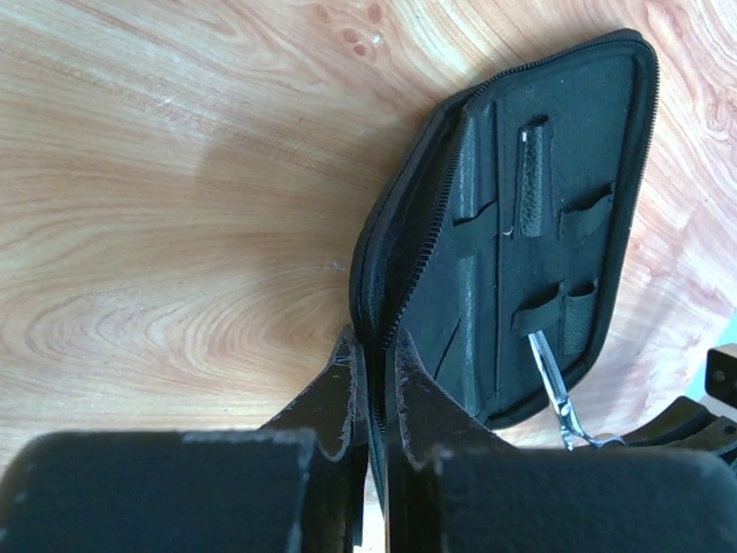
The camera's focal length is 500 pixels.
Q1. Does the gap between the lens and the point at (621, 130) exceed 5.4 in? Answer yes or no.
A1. yes

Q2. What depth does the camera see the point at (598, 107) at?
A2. about 9.2 in

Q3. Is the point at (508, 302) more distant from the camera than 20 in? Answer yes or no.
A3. no

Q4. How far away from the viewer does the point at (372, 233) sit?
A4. about 6.1 in

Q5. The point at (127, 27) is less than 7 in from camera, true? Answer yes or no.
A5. yes

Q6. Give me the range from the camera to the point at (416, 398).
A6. about 3.6 in

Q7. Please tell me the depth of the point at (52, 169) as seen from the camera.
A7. about 4.7 in

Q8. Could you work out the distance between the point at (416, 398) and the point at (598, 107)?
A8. about 8.0 in

